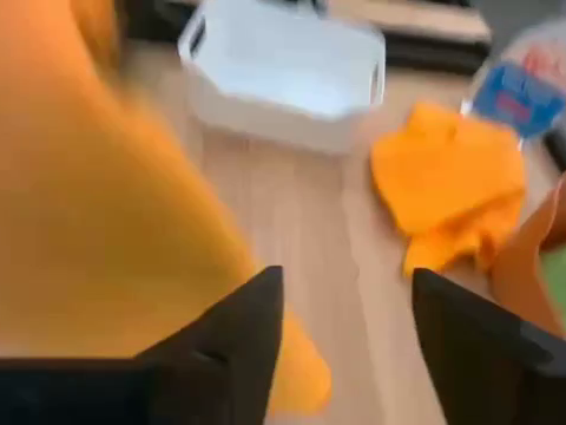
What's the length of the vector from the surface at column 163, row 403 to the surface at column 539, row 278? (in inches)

12.6 inches.

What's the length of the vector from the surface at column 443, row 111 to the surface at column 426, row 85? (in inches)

2.8 inches.

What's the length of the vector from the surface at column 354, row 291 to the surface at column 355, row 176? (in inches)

5.1 inches.

